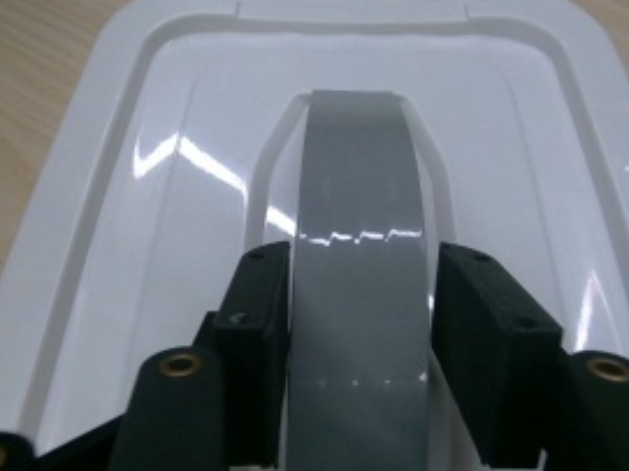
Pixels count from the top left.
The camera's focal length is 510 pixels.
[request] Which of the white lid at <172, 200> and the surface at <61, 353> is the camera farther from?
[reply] the white lid at <172, 200>
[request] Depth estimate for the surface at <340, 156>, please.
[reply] roughly 0.10 metres
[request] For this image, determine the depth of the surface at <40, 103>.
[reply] roughly 0.17 metres
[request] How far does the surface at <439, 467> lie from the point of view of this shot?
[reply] roughly 0.09 metres
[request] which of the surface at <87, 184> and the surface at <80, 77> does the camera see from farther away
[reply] the surface at <80, 77>
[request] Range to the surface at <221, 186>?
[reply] roughly 0.14 metres
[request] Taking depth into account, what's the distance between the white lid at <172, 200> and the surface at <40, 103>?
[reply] roughly 0.07 metres
